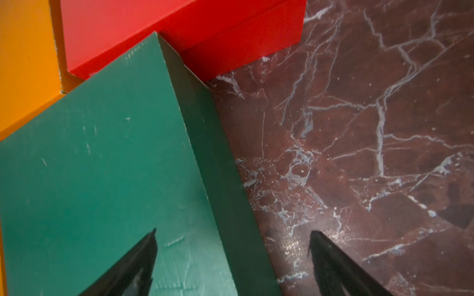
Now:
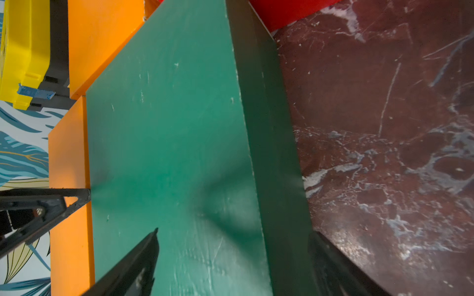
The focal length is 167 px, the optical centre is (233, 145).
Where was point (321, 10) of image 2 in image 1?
[216, 77]
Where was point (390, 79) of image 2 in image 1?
[261, 121]
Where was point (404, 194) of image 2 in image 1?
[282, 193]
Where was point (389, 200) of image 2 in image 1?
[276, 199]
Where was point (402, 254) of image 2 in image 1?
[289, 233]
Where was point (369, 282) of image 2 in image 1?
on the gripper
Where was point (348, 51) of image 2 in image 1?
[236, 104]
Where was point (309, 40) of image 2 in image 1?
[212, 96]
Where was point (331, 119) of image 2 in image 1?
[235, 150]
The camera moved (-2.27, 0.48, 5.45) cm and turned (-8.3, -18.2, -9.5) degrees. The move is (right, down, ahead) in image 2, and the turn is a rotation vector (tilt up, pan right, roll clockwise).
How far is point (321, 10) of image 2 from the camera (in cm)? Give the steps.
Same point in image 1: (216, 77)
Lens distortion: small, but non-square pixels can throw off triangulation
Depth by eye ≈ 17.8 cm
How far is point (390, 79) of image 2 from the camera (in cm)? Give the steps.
Same point in image 1: (261, 121)
Lens distortion: small
Corrected for the turn = (261, 121) rotated by (8.3, 18.2, 9.5) degrees = (329, 102)
Shift in x = 329 − 390 = -61 px
Pixels from centre = 329 − 233 = 96 px
Depth = (focal length × move right − pixels from centre × move ahead) / shift = (167 × (-2.27) − 96 × 5.45) / (-61) = (-379.09 − 523.2) / (-61) = -902.29 / (-61) = 14.8 cm
